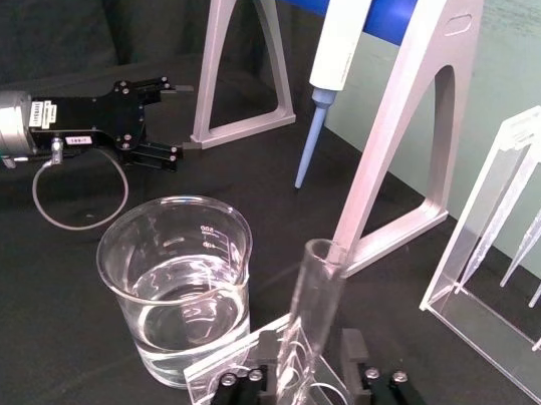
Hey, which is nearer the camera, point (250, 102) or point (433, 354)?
In the comparison between point (250, 102) and point (433, 354), the closer to the camera is point (433, 354).
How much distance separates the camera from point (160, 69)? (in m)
Point (160, 69) appears at a camera distance of 0.772m.
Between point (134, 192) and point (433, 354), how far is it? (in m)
The real-world distance between point (433, 354) and point (134, 192) is approximately 0.362m.
